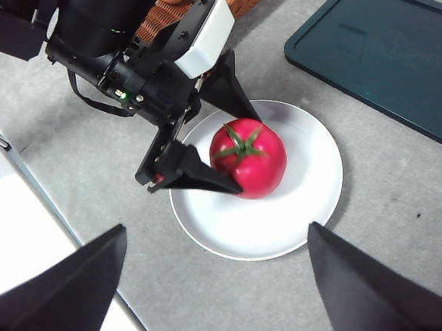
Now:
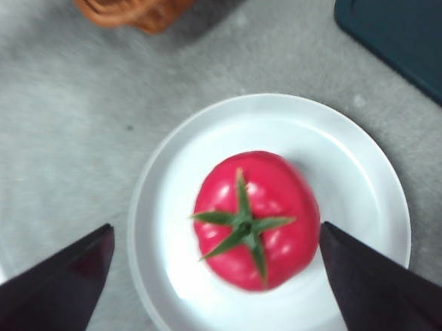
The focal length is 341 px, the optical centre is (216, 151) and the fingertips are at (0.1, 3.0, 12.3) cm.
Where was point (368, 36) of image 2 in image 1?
[306, 64]
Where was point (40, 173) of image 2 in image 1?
[97, 175]
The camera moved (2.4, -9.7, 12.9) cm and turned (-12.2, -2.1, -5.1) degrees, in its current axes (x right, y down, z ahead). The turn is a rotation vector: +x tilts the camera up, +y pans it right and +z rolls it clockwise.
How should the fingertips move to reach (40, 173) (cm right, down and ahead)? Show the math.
In image 1: (97, 175)
Lens distortion: small
With the camera's turn undone = (97, 175) rotated by (12.2, 2.1, 5.1) degrees = (111, 92)
Disparity in y = 92 - 173 = -81 px
Pixels from centre = 92 - 151 = -59 px
Depth = (focal length * move down - pixels from centre * move ahead) / disparity = (341 * (-9.7) - (-59) * 12.9) / (-81) = (-3307.7 - (-761.1)) / (-81) = -2546.6 / (-81) = 31.4 cm
Right of the camera = (x - centre x) * depth / focal length = (40 - 216) * 31.4 / 341 = -16.2 cm
Down from the camera = (y - centre y) * depth / focal length = (173 - 151) * 31.4 / 341 = 2.0 cm
Offset = (right, down, depth) - fingertips = (-16.2, 2.0, 31.4) - (0.1, 3.0, 12.3) = (-16.3, -1.0, 19.1) cm
Would the fingertips close on that exact spot? no
